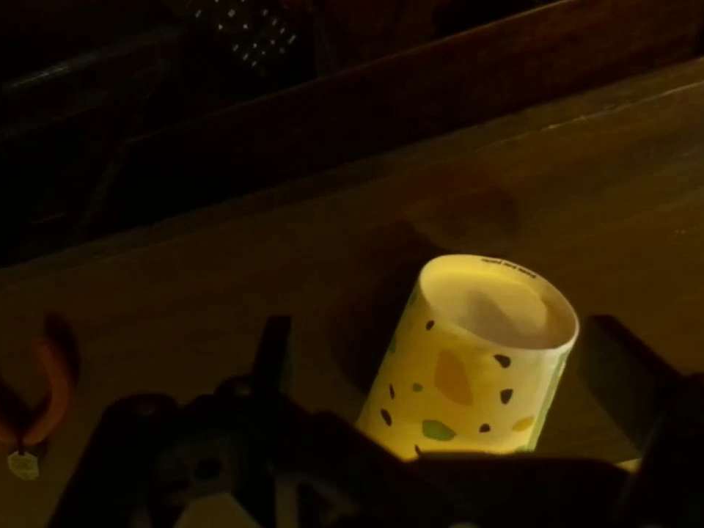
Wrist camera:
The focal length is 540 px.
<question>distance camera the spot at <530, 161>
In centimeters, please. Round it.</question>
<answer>20 centimeters</answer>
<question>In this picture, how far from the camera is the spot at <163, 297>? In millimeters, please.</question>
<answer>221 millimeters</answer>
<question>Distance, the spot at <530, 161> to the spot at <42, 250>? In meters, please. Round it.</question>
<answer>0.21 meters</answer>
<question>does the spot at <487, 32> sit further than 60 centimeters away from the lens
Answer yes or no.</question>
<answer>no</answer>
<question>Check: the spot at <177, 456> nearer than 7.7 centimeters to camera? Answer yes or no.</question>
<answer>no</answer>
